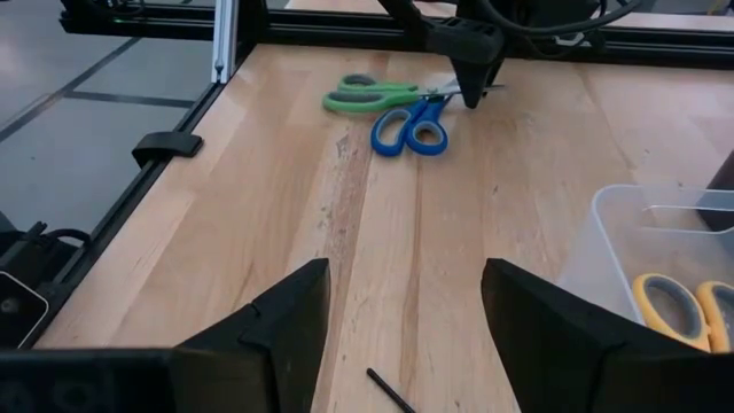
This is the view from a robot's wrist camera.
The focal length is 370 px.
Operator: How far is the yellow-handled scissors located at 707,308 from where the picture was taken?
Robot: It's about 0.226 m away.
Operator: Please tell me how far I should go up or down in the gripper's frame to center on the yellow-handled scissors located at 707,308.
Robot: Move 0.082 m down.
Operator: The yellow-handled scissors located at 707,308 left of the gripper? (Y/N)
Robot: N
